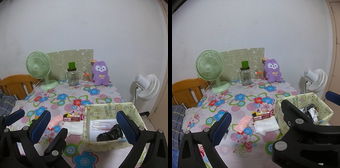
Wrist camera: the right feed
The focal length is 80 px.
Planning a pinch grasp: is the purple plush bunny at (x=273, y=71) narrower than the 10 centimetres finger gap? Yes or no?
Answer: no
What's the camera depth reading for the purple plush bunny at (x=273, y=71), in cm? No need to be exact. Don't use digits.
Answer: sixty-three centimetres
